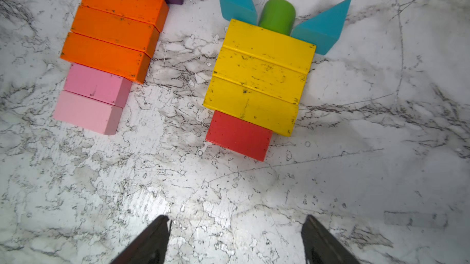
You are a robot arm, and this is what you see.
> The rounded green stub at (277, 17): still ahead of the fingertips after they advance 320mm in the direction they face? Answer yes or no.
no
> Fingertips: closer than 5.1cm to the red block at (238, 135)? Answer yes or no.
no
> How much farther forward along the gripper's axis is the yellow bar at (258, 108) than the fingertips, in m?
0.100m
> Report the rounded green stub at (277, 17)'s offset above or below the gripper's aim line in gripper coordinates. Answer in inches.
up: 4.1in
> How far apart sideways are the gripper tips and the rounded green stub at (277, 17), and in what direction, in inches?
right: 1.6in
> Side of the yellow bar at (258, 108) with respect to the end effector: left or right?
right
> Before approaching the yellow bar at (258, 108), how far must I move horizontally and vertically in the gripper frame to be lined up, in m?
right: 0.020m / up: 0.029m
